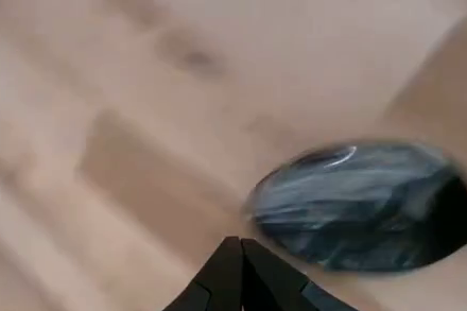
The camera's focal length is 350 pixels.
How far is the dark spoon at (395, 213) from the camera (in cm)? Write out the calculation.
True span ~ 4.4 cm
Endpoints: (395, 141), (395, 272)
Span in pixels = 272 - 141 = 131 px
Depth = focal length * true span / span in pixels = 350 * 4.4 / 131 = 11.8 cm
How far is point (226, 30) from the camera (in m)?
0.124
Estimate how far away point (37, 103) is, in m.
0.175
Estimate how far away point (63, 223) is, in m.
0.193
